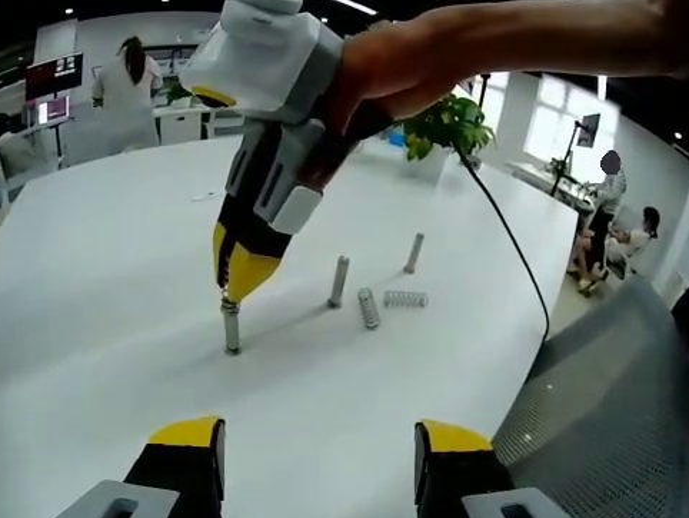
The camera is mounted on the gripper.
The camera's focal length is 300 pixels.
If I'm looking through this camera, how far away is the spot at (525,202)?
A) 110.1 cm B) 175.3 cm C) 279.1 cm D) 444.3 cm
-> A
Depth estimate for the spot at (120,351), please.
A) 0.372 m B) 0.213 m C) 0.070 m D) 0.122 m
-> B
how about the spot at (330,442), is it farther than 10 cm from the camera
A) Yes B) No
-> A
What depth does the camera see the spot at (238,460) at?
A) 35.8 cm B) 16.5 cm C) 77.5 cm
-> B
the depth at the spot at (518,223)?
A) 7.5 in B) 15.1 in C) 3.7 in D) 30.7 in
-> D
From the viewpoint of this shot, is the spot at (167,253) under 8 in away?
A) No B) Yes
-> A
